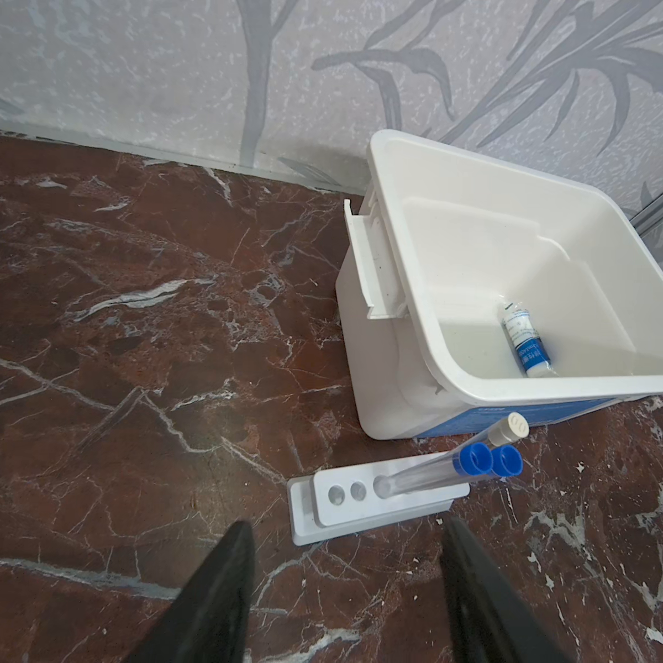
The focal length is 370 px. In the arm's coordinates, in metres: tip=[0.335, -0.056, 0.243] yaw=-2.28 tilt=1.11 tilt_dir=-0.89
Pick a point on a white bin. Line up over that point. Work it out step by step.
White bin: at (474, 231)
Where the gripper would land: (235, 589)
Error right in the picture: about 0.207 m
Error up in the picture: about 0.328 m
Picture right, in the arm's axes = (cos(yaw), sin(yaw)) = (cos(-2.28), sin(-2.28)) = (-0.651, -0.759)
Picture up, in the arm's axes = (-sin(yaw), cos(yaw)) = (0.759, -0.651)
Move = error right * picture right + error up * picture up = 0.207 * (-0.651, -0.759) + 0.328 * (0.759, -0.651) = (0.114, -0.371) m
Target = tip + move = (0.335, -0.056) + (0.114, -0.371) = (0.449, -0.427) m
Distance to move = sqrt(0.114^2 + (-0.371)^2) = 0.388 m
Lined up before the move (within 0.02 m)? 0.388 >= 0.02, so no
